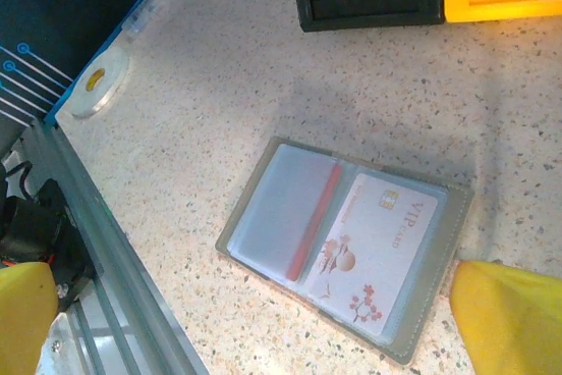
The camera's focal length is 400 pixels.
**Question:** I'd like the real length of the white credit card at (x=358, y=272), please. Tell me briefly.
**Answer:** 8.8 centimeters or so.

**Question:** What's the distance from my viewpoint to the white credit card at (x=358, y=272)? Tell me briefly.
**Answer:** That's 23.7 centimeters.

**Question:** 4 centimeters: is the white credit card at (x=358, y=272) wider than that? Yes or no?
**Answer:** Yes

